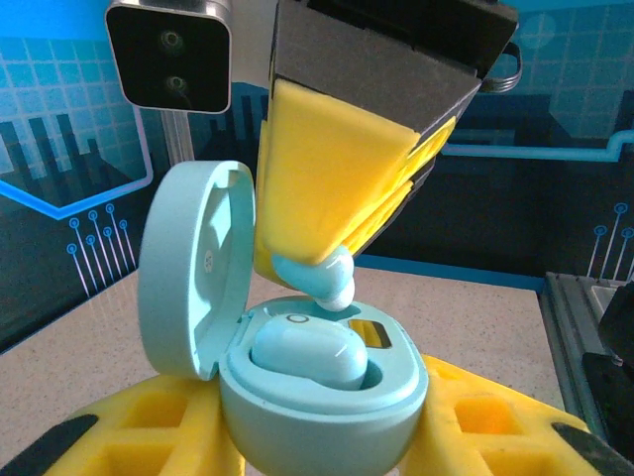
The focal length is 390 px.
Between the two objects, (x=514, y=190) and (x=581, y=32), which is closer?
(x=581, y=32)

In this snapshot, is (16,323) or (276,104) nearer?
(276,104)

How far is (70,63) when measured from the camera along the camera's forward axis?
60.5 centimetres

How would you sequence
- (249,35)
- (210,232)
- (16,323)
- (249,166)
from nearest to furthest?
(210,232) < (249,35) < (16,323) < (249,166)

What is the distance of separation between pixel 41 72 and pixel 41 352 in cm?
40.6

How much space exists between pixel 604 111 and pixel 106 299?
32.53 inches

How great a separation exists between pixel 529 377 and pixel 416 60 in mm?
465

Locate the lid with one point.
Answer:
[193, 268]

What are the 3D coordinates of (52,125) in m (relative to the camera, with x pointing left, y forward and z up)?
(0.409, 0.588, 0.172)

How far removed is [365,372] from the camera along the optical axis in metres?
0.069

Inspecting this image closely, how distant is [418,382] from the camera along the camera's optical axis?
66 millimetres

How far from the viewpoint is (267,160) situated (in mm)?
87

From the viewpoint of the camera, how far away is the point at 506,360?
1.560 ft

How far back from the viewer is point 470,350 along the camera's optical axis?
49.5 cm

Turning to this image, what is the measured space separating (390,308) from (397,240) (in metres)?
0.187

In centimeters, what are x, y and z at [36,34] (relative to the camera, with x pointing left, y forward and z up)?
(40.8, 55.5, 29.5)

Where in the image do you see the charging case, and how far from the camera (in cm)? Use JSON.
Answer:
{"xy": [327, 402], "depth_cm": 5.6}

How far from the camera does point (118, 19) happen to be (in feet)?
0.419

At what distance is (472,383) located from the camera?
0.070 meters

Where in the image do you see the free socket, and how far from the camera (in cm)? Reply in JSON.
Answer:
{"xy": [346, 311], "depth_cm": 9.8}
